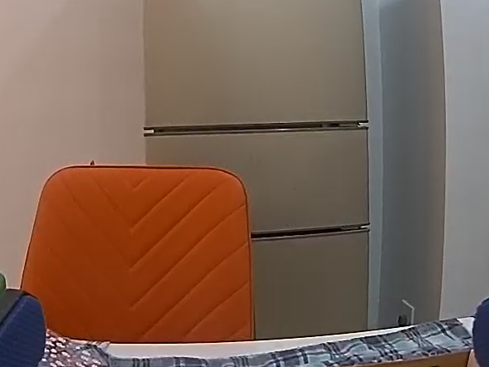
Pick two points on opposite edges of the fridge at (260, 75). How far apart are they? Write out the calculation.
Real size ≈ 50.9 cm
Edge pixels: (146, 77), (365, 75)
Apparent size = √((365 − 146)² + (77 − 75)²) = 219 px
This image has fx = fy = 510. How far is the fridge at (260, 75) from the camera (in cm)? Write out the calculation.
Distance = focal length × real size / apparent size = 510 × 50.9 / 219 = 118.5 cm
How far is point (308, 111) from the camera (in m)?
1.168
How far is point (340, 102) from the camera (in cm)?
118.0
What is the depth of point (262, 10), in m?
1.147
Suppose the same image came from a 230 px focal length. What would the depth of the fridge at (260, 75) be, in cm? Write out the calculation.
Distance = focal length × real size / apparent size = 230 × 50.9 / 219 = 53.5 cm
